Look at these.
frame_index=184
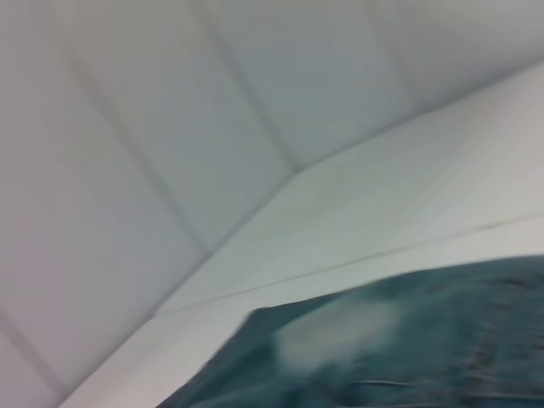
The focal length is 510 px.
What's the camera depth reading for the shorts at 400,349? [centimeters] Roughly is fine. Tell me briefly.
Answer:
41 cm or so.
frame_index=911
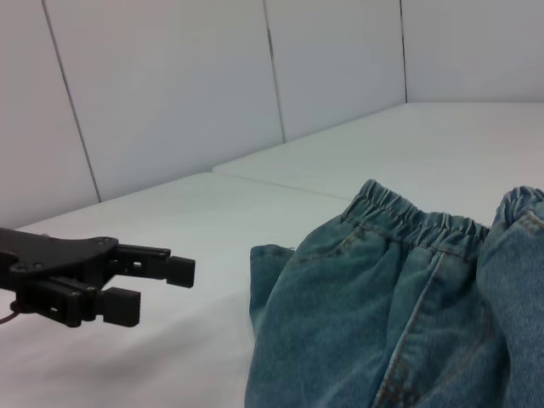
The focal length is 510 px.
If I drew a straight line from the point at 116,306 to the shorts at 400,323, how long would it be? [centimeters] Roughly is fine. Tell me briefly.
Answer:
Estimated: 18 cm.
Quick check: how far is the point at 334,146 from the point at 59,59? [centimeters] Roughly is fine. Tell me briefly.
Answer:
Close to 49 cm.
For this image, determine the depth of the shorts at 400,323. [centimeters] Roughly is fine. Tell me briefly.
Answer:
Looks like 31 cm.
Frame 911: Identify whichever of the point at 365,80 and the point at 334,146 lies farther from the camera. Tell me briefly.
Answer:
That's the point at 365,80.
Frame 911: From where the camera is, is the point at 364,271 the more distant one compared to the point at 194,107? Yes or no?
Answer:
No.
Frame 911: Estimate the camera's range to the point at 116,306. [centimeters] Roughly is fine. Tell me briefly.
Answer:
I'd say 32 cm.
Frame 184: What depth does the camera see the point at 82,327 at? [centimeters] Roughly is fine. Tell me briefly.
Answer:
The point at 82,327 sits about 95 cm away.
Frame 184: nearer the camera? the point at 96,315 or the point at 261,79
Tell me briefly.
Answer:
The point at 96,315 is closest.
